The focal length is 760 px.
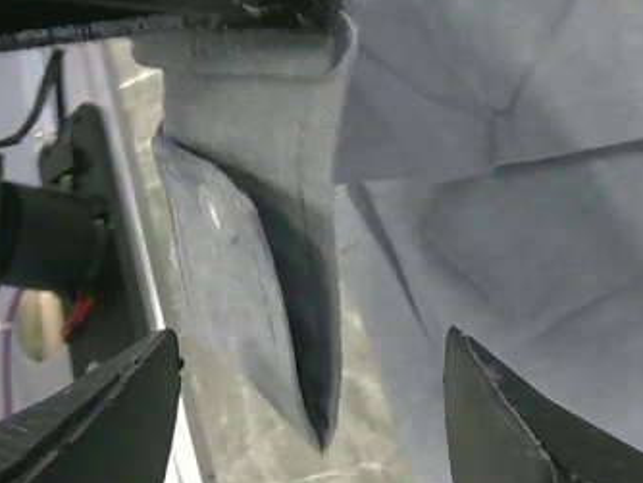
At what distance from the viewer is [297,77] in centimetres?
12.6

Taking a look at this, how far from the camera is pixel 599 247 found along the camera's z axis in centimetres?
27.1

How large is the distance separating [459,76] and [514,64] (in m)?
0.027

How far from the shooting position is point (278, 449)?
363 millimetres

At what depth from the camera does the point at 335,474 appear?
33.8cm

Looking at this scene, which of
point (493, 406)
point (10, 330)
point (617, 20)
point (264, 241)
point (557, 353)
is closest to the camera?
point (493, 406)

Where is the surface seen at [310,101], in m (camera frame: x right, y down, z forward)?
(-0.002, -0.023, 0.125)

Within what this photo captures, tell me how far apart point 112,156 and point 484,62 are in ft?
0.921

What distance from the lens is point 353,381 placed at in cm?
34.1

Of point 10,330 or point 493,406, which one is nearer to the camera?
point 493,406

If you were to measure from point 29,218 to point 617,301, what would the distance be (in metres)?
0.322

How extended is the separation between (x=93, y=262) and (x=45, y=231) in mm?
38

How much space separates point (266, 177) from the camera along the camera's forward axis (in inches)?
5.36

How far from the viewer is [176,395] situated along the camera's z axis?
0.471 feet

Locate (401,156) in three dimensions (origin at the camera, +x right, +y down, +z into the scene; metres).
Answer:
(0.035, -0.037, 0.334)

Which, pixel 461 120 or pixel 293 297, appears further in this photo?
pixel 461 120

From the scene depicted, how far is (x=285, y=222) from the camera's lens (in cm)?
13.7

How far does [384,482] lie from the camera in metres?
0.321

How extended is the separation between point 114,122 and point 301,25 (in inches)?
16.19

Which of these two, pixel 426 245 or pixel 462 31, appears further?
pixel 426 245

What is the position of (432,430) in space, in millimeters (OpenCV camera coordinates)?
(45, 77, 308)

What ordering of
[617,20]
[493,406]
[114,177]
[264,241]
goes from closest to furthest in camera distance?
[493,406] → [264,241] → [617,20] → [114,177]

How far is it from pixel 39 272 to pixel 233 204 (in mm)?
345
